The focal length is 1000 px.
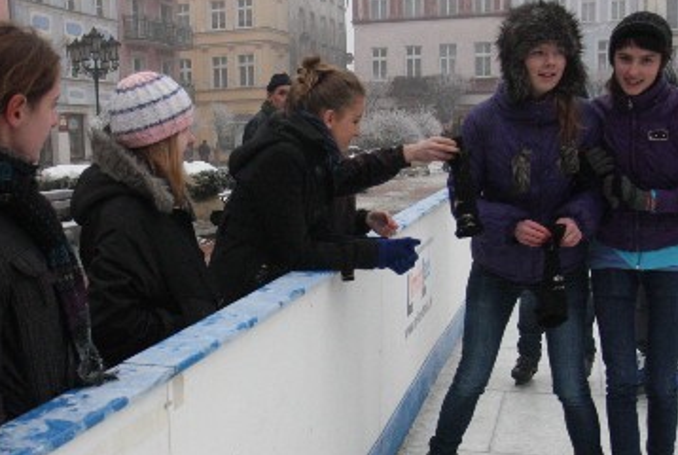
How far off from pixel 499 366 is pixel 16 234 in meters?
4.80

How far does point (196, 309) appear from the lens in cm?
265

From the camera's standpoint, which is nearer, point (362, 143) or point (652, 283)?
point (652, 283)

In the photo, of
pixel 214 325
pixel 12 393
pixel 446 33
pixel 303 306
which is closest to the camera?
pixel 12 393

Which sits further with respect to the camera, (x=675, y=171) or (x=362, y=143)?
(x=362, y=143)

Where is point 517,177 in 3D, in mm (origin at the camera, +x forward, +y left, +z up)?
(3476, -607, 168)

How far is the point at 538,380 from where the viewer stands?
5.84 metres

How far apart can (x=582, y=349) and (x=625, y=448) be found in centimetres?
36

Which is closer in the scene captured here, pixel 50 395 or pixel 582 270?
pixel 50 395

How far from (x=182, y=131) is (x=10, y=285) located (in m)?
1.17

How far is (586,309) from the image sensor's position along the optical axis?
3.62 meters

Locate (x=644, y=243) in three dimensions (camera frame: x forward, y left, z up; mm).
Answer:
(3409, -1012, -57)

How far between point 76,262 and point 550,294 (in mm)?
1994

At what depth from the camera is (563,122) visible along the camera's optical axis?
3422mm

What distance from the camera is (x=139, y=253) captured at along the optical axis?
103 inches

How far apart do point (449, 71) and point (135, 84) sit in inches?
2277

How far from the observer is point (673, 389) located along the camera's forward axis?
348cm

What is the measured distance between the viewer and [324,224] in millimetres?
3479

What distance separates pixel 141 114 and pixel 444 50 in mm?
58092

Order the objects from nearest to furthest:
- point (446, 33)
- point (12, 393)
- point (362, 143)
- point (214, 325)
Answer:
1. point (12, 393)
2. point (214, 325)
3. point (362, 143)
4. point (446, 33)

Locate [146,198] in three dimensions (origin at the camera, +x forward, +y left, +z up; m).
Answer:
(2.62, 0.51, 0.08)

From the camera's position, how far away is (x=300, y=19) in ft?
218

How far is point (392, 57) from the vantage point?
6046 cm
